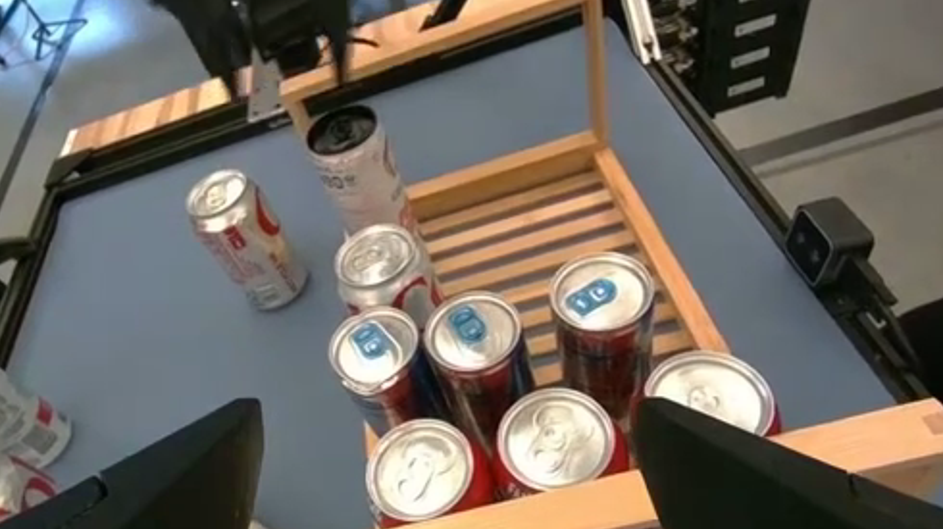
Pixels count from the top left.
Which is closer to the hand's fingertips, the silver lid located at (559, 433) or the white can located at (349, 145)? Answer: That would be the silver lid.
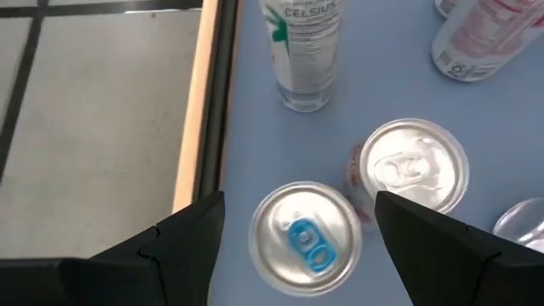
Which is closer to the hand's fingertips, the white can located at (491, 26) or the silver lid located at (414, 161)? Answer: That would be the silver lid.
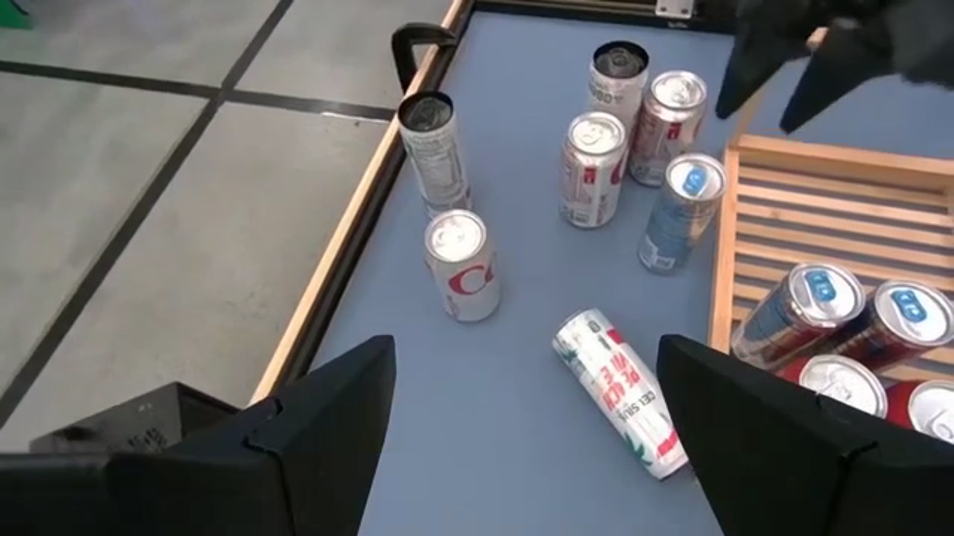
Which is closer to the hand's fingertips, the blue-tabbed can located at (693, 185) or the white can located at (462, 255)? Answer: That would be the white can.
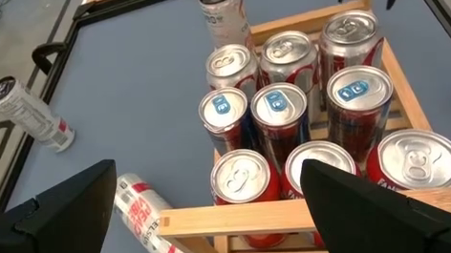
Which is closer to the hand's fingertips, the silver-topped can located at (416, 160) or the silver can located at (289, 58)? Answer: That would be the silver-topped can.
